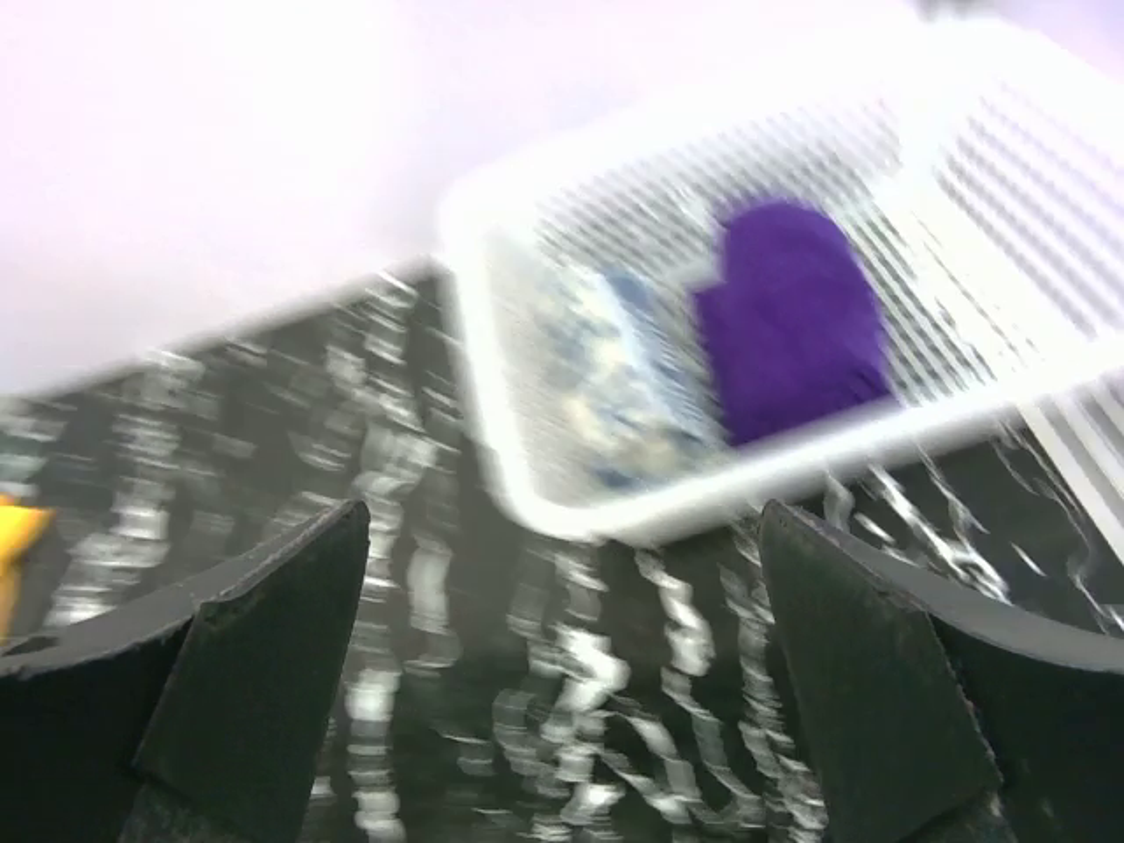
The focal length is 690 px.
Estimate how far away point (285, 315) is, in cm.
60.0
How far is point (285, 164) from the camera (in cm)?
49.0
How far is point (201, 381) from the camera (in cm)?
58.1
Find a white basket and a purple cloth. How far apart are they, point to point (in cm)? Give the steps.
White basket: at (958, 144), depth ~ 43.3 cm
Purple cloth: at (791, 324), depth ~ 35.5 cm
Offset across the image ~ 18.3 cm
Depth offset = 43.3 - 35.5 = 7.8 cm
Distance = sqrt(offset across the image**2 + depth offset**2) = sqrt(18.3**2 + 7.8**2) = 19.9 cm
